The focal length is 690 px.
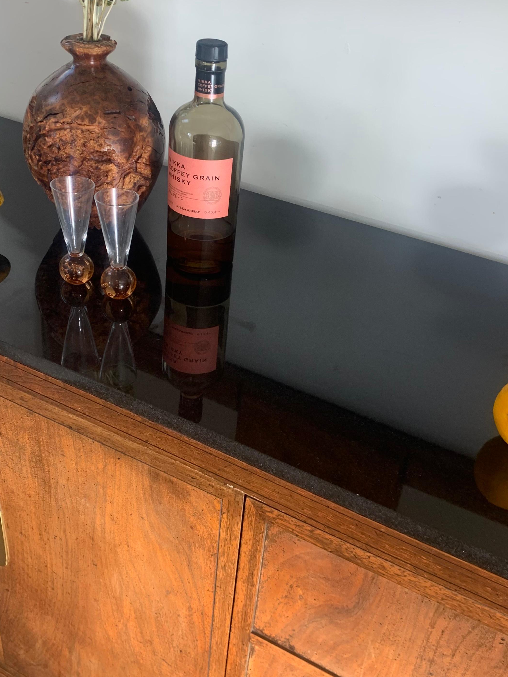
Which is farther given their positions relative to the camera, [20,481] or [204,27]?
[204,27]

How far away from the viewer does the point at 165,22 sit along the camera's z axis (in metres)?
1.10

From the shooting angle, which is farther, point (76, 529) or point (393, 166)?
point (393, 166)

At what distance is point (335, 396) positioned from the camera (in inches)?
29.6

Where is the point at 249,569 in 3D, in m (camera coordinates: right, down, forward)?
(0.00, 0.25, 0.76)

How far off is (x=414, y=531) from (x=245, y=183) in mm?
724

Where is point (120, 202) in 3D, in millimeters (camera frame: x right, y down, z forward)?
(-166, -168, 845)

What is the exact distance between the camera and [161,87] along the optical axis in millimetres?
1153

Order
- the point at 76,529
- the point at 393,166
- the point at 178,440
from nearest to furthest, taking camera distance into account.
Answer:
the point at 178,440, the point at 76,529, the point at 393,166

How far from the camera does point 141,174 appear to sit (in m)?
0.95

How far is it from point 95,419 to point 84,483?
0.11 meters

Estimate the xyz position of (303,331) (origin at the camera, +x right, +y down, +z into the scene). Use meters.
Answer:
(0.06, -0.01, 0.85)

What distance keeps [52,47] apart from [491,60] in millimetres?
761

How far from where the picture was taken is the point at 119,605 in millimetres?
914

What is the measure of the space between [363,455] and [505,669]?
0.24 m

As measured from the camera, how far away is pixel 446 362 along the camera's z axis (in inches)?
32.6

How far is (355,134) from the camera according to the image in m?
1.05

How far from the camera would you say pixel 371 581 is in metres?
0.70

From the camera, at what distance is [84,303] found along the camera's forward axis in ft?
2.81

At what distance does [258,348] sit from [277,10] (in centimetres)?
54

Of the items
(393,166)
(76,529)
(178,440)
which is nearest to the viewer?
(178,440)

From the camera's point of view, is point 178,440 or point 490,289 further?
point 490,289

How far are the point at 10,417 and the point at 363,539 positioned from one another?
45 centimetres
